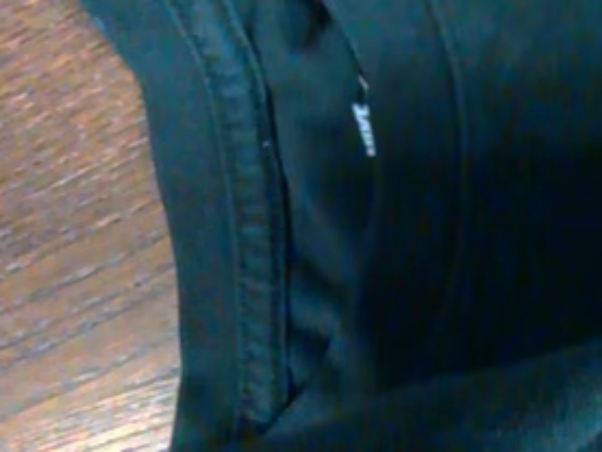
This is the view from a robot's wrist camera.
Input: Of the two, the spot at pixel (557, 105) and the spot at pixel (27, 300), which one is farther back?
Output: The spot at pixel (27, 300)
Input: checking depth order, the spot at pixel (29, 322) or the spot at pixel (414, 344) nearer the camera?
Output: The spot at pixel (414, 344)
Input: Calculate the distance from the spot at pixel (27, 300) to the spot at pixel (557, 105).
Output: Roughly 0.117 meters
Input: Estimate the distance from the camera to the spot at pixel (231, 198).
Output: Roughly 0.142 meters
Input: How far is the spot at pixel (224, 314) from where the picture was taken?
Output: Roughly 0.147 meters
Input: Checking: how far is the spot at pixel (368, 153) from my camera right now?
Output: Roughly 0.137 meters
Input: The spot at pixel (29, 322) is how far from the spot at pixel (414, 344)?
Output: Roughly 0.083 meters
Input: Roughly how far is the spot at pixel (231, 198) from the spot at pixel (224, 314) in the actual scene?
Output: Roughly 0.024 meters
